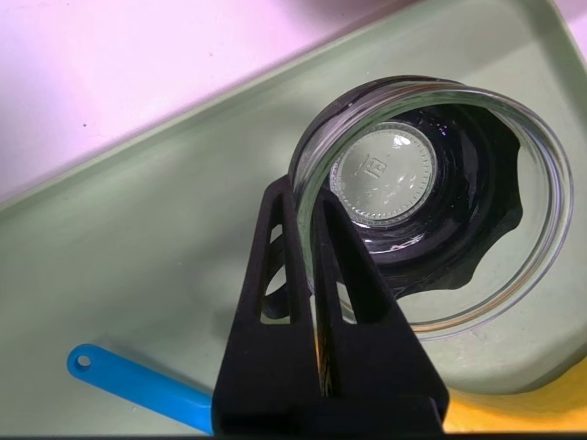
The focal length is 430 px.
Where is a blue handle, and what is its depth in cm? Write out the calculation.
Pixel: (97, 366)
Endpoints: (136, 403), (151, 370)
Size in pixels = sqrt((151 - 136)**2 + (403 - 370)**2) = 36 px
True size ~ 1.4 cm
Depth = focal length * true size / size in pixels = 430 * 1.4 / 36 = 16.7 cm
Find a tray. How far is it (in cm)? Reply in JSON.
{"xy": [100, 263], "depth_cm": 18.8}
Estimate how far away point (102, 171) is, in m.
0.190
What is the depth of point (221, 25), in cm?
20.0
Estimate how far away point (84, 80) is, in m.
0.192
